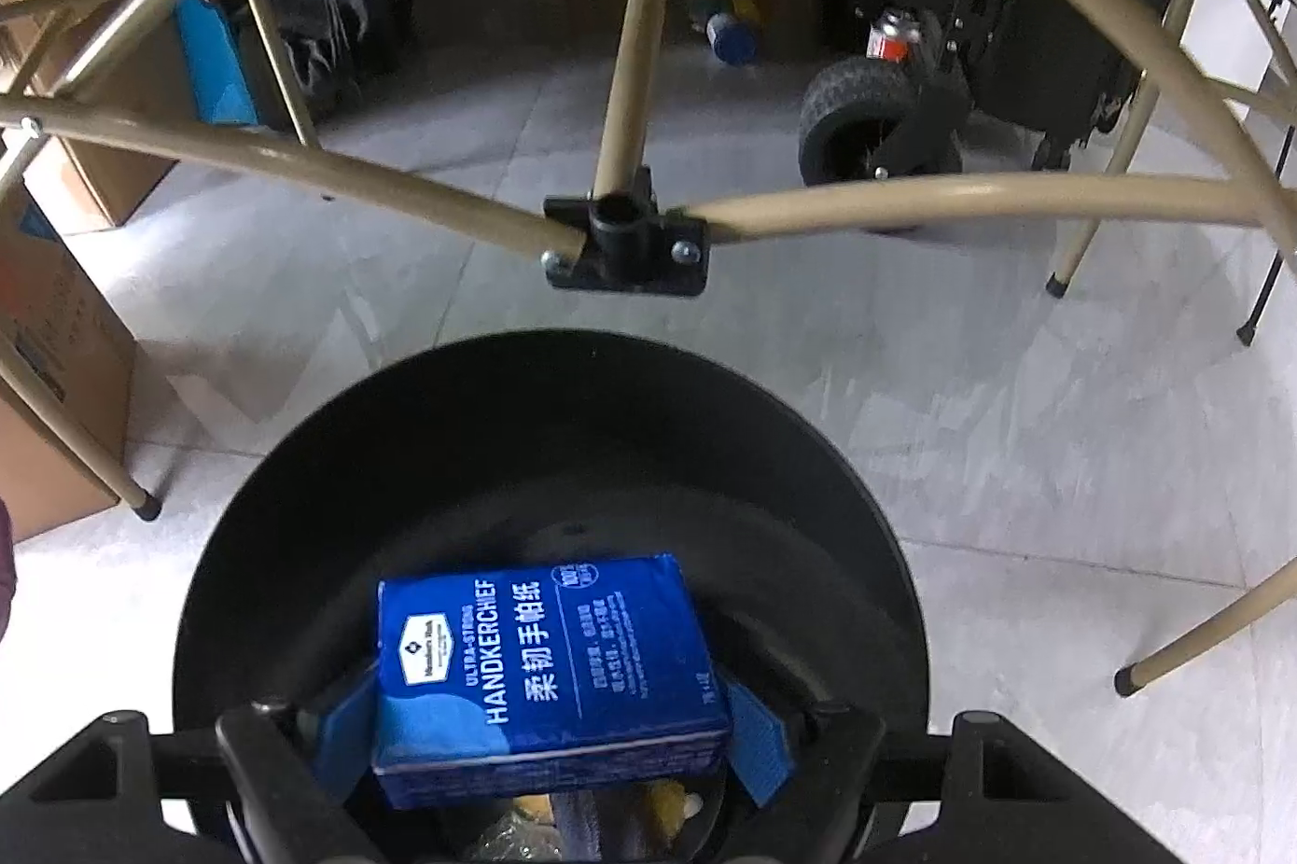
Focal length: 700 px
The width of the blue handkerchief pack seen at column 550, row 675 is 6.2 centimetres.
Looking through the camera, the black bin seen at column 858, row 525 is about 19.6 centimetres away.
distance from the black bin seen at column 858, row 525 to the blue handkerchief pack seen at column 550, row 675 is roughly 11.9 centimetres
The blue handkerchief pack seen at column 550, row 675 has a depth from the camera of 12.4 centimetres.
